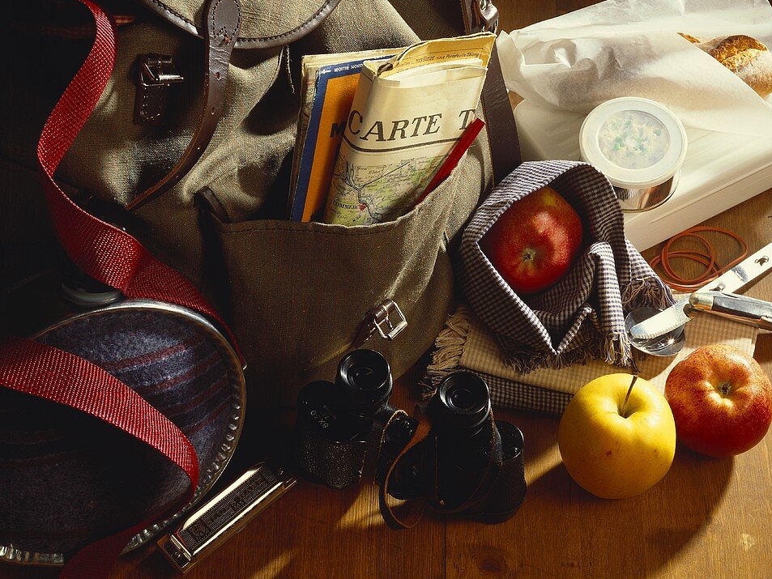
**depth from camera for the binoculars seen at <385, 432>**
about 865 mm

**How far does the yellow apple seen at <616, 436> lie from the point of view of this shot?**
about 860 mm

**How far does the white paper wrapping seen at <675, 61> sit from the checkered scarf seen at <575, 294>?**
about 220 mm

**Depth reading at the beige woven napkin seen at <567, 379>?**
about 940 mm

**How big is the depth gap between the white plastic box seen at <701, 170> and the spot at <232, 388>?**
about 175 mm

